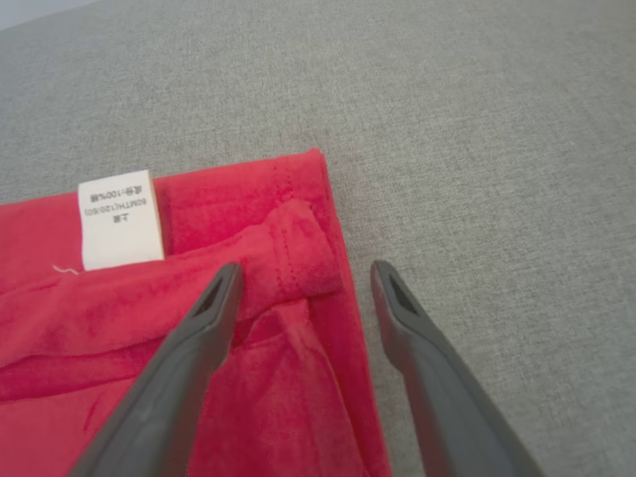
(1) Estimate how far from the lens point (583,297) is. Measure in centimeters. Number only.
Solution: 11
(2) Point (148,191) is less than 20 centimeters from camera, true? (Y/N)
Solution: Y
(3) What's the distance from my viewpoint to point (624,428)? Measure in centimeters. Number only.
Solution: 9
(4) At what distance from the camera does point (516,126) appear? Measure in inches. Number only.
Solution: 6
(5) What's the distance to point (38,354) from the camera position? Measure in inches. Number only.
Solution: 4
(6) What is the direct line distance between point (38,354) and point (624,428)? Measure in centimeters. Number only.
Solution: 19
